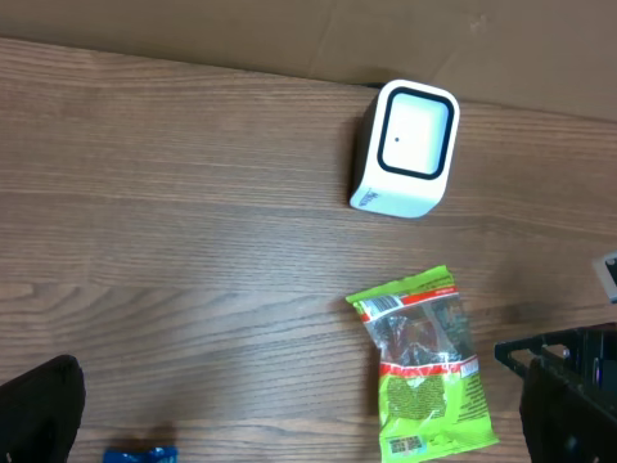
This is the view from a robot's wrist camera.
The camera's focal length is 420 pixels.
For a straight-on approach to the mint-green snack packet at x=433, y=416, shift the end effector 12.7 centimeters to the right and 25.0 centimeters down.
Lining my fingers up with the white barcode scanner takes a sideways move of 10.8 centimeters to the right.
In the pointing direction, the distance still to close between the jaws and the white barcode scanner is 34.4 centimeters.
